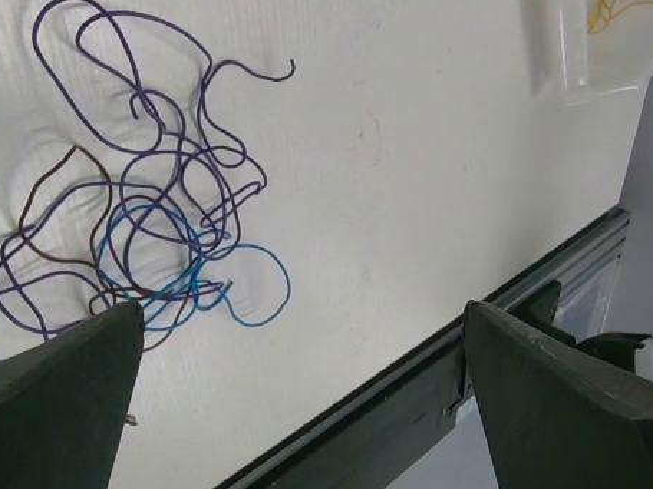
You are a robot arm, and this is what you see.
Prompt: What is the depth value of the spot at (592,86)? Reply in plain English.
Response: I'd estimate 0.492 m.

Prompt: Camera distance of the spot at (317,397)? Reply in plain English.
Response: Close to 0.460 m.

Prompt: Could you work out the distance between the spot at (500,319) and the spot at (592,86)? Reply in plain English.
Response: Roughly 0.440 m.

